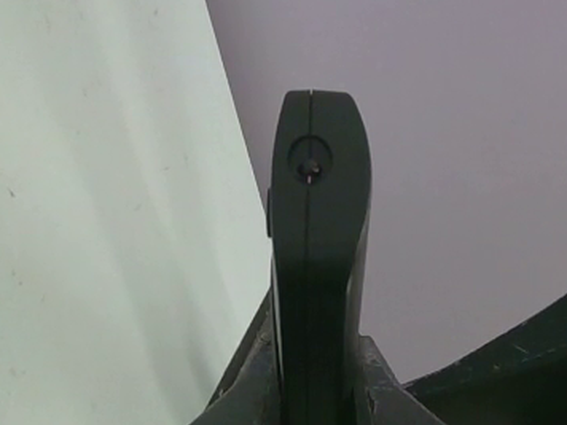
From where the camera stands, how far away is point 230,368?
54.0 centimetres

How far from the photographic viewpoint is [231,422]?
90mm

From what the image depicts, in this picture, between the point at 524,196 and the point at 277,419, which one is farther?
the point at 524,196

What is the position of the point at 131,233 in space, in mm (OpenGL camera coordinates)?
(-102, -14, -426)

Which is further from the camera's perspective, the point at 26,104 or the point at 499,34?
the point at 499,34

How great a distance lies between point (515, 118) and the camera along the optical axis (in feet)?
2.228

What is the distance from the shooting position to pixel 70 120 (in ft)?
1.261

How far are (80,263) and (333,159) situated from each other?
0.306 meters

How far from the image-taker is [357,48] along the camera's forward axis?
0.693 m

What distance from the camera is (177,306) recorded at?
18.50 inches

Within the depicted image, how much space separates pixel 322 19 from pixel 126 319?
42.8 centimetres

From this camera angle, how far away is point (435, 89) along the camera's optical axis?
688mm

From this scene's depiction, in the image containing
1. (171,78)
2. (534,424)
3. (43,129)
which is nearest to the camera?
(534,424)

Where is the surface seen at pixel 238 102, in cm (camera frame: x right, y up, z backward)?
(-5.2, 12.7, -74.0)

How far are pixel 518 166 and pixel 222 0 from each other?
0.379 meters

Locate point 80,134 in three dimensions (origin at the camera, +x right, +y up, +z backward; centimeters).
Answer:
(-12.3, 4.7, -39.1)

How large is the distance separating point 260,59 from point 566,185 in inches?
14.80

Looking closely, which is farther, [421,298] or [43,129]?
[421,298]

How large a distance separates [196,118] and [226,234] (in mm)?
111

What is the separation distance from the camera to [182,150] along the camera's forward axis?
530mm

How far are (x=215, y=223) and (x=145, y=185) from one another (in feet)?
0.412

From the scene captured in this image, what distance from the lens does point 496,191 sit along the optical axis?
0.709 metres

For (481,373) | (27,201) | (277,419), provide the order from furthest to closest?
(27,201) > (481,373) > (277,419)
